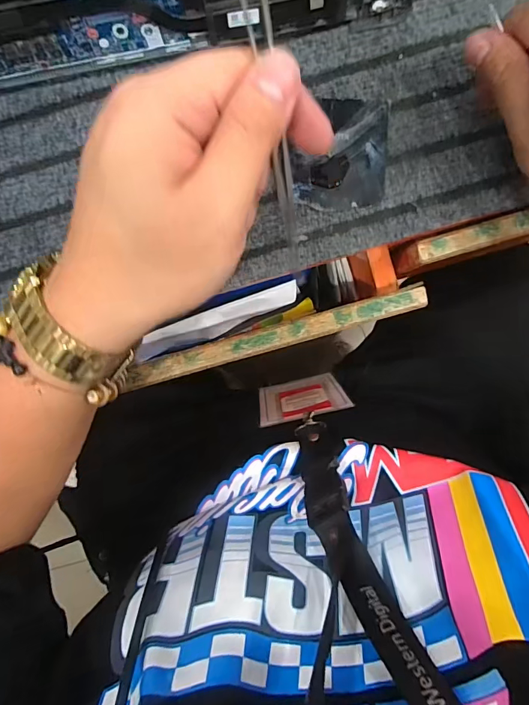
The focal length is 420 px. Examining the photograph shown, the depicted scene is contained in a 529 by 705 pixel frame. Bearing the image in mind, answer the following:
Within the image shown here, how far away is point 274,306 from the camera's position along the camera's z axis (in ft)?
1.23

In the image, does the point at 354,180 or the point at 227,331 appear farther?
the point at 227,331

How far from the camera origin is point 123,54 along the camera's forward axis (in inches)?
11.47

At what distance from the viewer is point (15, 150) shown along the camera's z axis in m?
0.32

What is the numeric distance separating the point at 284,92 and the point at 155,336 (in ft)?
0.84

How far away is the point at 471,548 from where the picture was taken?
0.27 m

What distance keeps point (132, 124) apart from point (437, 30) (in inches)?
10.85

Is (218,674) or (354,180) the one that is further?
(354,180)

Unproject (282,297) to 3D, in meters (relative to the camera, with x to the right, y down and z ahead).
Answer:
(0.016, -0.049, 0.371)

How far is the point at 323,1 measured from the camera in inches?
10.66

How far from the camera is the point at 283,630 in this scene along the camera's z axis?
0.800 ft

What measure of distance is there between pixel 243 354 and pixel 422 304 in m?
0.14

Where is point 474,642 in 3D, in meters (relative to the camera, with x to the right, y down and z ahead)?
(0.110, 0.151, 0.220)

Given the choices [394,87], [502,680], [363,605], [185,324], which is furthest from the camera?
[185,324]

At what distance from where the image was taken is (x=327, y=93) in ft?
1.01

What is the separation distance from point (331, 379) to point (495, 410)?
179 millimetres

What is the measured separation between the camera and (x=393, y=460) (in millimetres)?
337

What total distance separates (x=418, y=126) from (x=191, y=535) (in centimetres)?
34.0

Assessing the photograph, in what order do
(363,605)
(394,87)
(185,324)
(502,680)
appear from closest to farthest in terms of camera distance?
(502,680)
(363,605)
(394,87)
(185,324)

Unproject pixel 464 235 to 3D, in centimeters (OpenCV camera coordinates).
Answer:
(14.9, -8.7, 31.3)

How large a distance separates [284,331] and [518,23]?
0.751ft

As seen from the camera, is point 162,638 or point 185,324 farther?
point 185,324

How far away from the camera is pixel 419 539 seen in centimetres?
28.2
